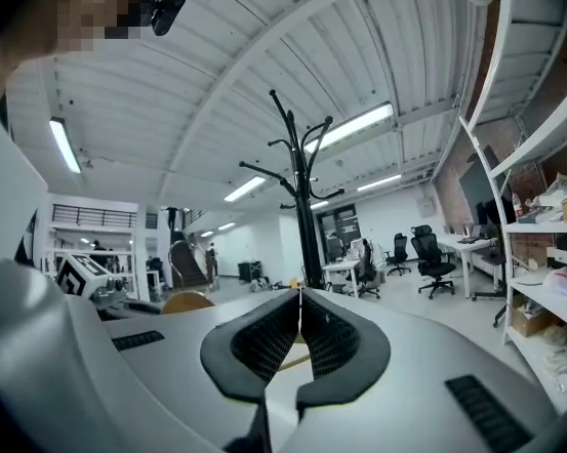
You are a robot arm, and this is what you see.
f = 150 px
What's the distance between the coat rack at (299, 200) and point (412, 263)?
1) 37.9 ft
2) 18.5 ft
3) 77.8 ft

2

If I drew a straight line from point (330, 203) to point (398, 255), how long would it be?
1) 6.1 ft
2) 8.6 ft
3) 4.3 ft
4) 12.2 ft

2

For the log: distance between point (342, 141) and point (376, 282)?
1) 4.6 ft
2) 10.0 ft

2

